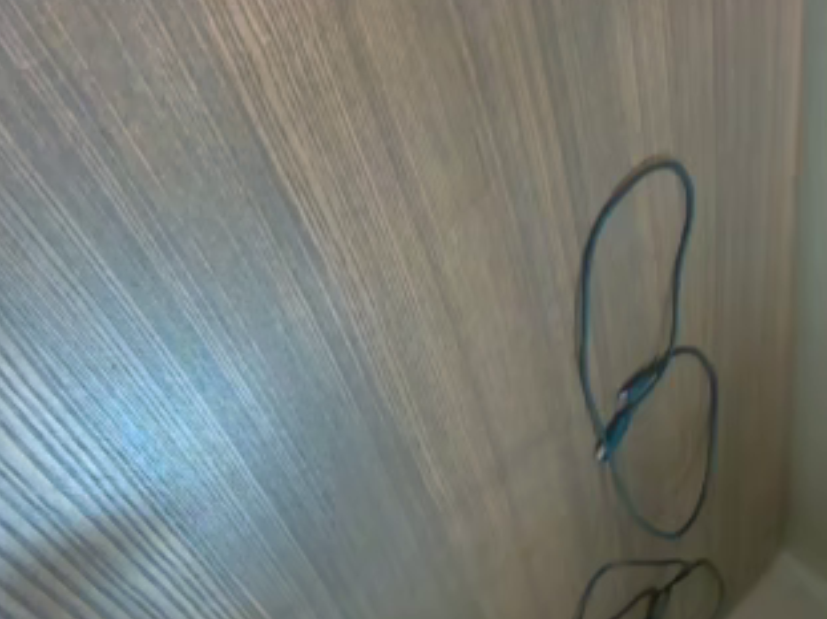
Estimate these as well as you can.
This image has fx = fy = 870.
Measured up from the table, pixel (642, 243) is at 0.0 inches.
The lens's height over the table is 12.0 inches.
